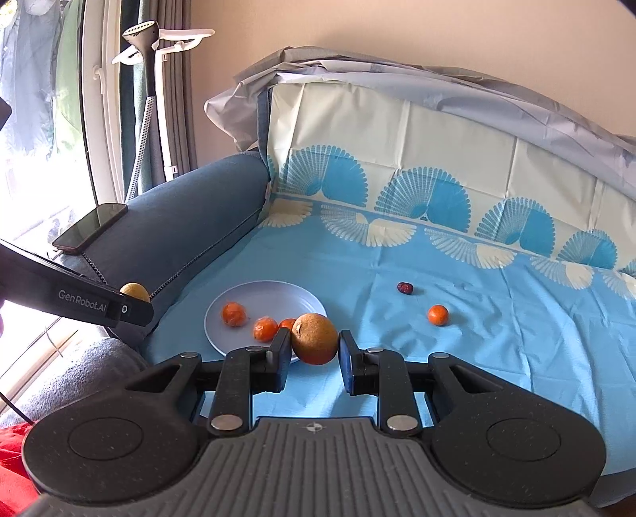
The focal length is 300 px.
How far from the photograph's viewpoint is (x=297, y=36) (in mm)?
790

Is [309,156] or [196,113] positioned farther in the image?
[196,113]

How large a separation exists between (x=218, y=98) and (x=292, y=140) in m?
0.274

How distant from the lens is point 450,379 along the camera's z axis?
0.247 ft

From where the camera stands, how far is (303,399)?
1.196 feet

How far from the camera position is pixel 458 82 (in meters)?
0.643

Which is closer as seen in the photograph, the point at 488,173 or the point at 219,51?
the point at 488,173

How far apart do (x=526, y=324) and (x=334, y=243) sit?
0.475m

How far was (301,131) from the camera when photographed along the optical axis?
2.564 feet

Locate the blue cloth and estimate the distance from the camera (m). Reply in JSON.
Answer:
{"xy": [496, 350], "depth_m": 0.430}

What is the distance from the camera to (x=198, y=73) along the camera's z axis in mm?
952

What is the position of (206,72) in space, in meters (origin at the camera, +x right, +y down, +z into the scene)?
(-0.436, -0.772, 0.944)

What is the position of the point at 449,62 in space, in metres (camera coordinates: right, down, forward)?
(0.405, -0.620, 0.679)

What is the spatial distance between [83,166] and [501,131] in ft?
4.845

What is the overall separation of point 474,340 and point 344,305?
24.4 centimetres

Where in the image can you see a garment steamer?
[145, 35]

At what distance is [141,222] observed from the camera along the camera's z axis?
1.503 ft

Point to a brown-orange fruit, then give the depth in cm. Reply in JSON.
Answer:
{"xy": [314, 338], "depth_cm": 12.9}

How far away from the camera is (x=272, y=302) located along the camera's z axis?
1.695ft

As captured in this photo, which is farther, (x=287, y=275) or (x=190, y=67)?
(x=190, y=67)
